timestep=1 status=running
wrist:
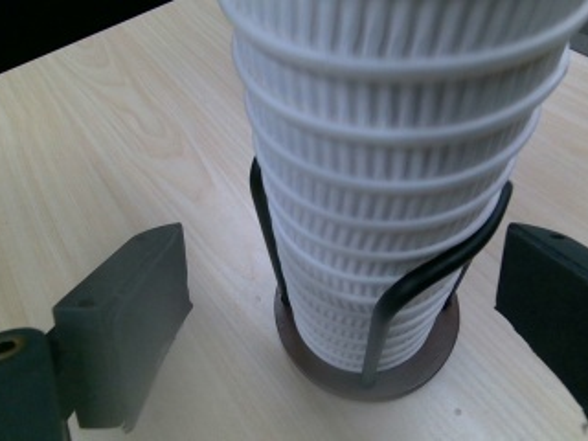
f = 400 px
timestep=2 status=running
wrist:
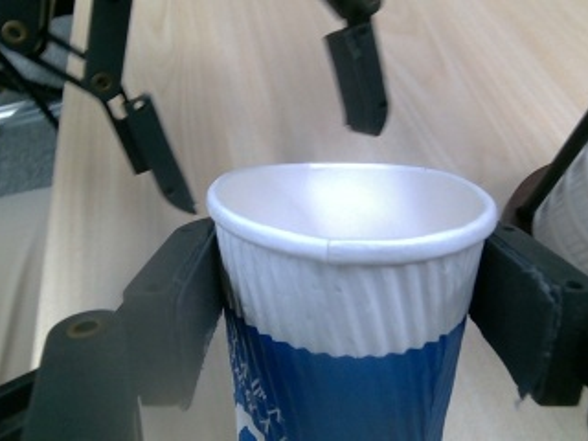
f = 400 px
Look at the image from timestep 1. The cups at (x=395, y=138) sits 3.1 inches from the camera.
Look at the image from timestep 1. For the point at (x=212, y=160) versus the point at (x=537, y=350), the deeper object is the point at (x=212, y=160).
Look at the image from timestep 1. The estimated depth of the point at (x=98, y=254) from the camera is 11.2 inches.
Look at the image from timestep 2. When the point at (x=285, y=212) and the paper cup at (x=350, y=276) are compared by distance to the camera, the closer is the paper cup at (x=350, y=276).
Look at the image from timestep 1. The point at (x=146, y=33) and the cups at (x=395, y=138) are 17.7 inches apart.
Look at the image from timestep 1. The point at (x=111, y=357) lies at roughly 2.6 inches from the camera.
